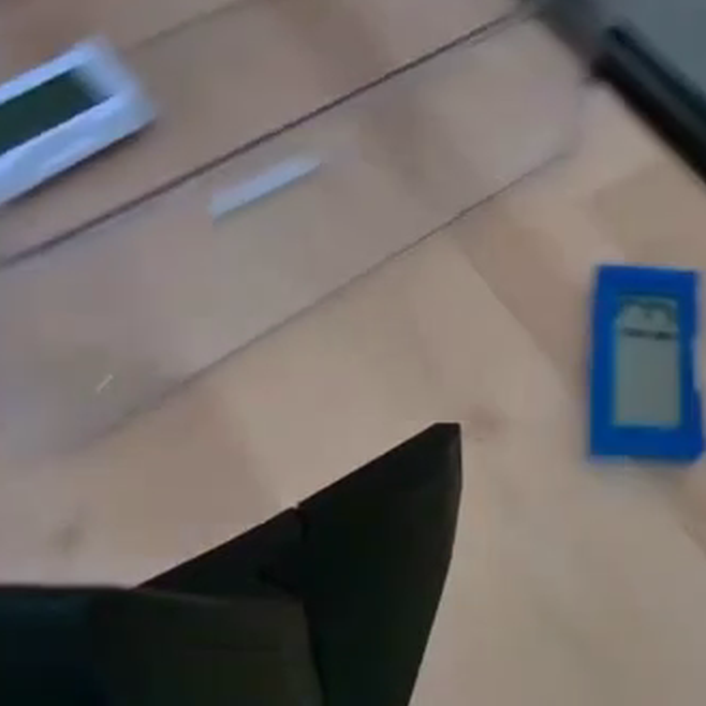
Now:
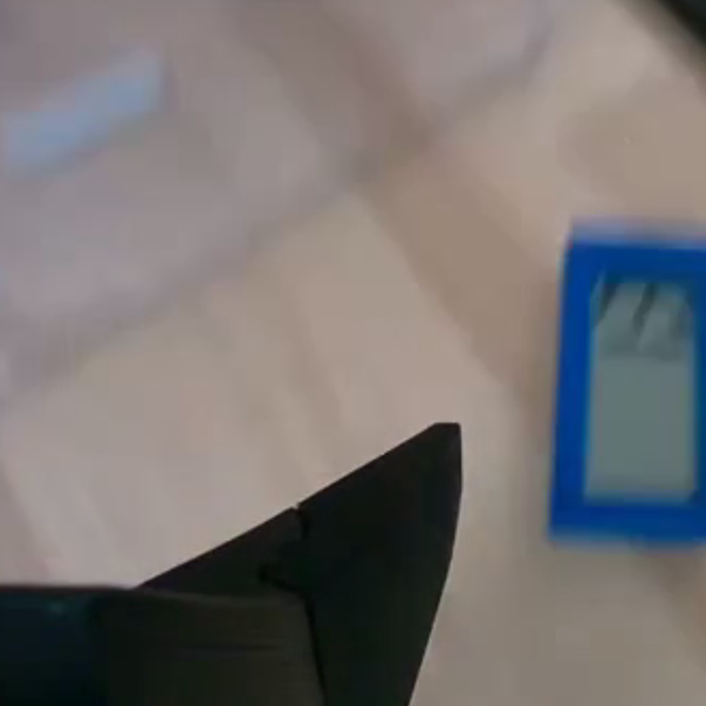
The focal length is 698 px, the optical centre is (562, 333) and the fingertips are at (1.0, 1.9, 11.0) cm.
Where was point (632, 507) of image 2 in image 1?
[642, 433]
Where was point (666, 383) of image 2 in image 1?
[661, 359]
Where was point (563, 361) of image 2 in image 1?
[595, 345]
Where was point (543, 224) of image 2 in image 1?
[579, 260]
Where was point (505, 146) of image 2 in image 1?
[550, 210]
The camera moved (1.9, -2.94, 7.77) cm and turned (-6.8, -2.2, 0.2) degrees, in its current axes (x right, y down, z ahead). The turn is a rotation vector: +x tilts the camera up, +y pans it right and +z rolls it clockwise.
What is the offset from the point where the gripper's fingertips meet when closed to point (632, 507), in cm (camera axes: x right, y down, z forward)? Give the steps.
Match in image 1: (642, 433)
Lens distortion: small
Corrected for the turn = (642, 433) rotated by (6.8, 2.2, -0.2) degrees = (669, 349)
Disparity in y = 349 - 507 = -158 px
Pixels from centre = 349 - 333 = 16 px
Depth = (focal length · move down - pixels from centre · move ahead) / disparity = (698 · (-2.94) - 16 · 7.77) / (-158) = (-2052.12 - 124.32) / (-158) = -2176.44 / (-158) = 13.8 cm
Right of the camera = (x - centre x) · depth / focal length = (632 - 562) · 13.8 / 698 = 1.4 cm
Down from the camera = (y - centre y) · depth / focal length = (507 - 333) · 13.8 / 698 = 3.4 cm
Offset = (right, down, depth) - fingertips = (1.4, 3.4, 13.8) - (1.0, 1.9, 11.0) = (0.4, 1.5, 2.8) cm
Would closing now pinch that exact spot? no
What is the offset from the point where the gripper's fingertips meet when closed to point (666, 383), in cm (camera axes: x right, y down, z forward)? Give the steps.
Match in image 1: (661, 359)
Lens distortion: small
Corrected for the turn = (661, 359) rotated by (6.8, 2.2, -0.2) degrees = (689, 276)
Disparity in y = 276 - 383 = -107 px
Pixels from centre = 276 - 333 = -57 px
Depth = (focal length · move down - pixels from centre · move ahead) / disparity = (698 · (-2.94) - (-57) · 7.77) / (-107) = (-2052.12 - (-442.89)) / (-107) = -1609.23 / (-107) = 15.0 cm
Right of the camera = (x - centre x) · depth / focal length = (666 - 562) · 15.0 / 698 = 2.2 cm
Down from the camera = (y - centre y) · depth / focal length = (383 - 333) · 15.0 / 698 = 1.1 cm
Offset = (right, down, depth) - fingertips = (2.2, 1.1, 15.0) - (1.0, 1.9, 11.0) = (1.2, -0.8, 4.0) cm
Would closing now pinch that exact spot? no
